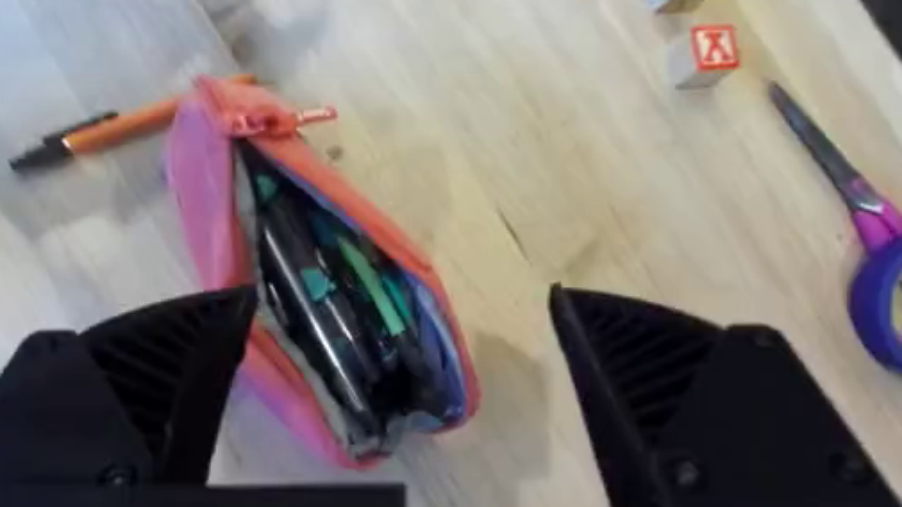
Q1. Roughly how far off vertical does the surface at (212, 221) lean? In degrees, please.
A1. 29

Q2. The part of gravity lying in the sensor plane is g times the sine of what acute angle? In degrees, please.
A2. 14

